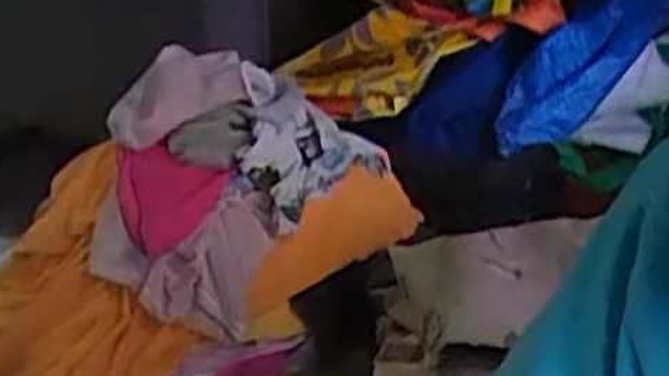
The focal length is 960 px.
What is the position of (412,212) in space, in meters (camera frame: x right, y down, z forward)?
(0.090, 0.029, 1.108)

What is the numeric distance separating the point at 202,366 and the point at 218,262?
0.098 meters

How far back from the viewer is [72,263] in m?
0.934

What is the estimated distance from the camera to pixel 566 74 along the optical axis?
3.579 ft

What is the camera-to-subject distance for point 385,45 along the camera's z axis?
1.110 m

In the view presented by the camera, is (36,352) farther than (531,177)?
No

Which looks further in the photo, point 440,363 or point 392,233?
point 392,233

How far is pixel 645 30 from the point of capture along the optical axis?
111.0cm

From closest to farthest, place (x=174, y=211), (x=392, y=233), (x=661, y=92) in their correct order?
1. (x=174, y=211)
2. (x=392, y=233)
3. (x=661, y=92)

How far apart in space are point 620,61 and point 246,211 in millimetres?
481

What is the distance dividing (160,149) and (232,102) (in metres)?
0.083

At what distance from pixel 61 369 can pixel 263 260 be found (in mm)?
215

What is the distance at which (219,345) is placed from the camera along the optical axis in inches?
35.03

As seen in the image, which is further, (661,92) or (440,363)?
(661,92)

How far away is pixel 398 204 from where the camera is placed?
1.078m

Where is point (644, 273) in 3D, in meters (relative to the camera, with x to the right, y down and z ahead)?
(0.085, 0.023, 0.263)

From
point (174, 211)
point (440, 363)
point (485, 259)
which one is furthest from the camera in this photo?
point (174, 211)

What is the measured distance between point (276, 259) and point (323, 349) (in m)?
0.102

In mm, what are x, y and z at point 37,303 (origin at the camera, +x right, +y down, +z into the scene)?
(-288, 112, 928)

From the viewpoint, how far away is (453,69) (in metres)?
1.149

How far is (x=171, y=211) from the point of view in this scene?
0.919m

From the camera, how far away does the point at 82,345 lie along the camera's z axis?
894mm

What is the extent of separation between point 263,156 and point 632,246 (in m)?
0.652
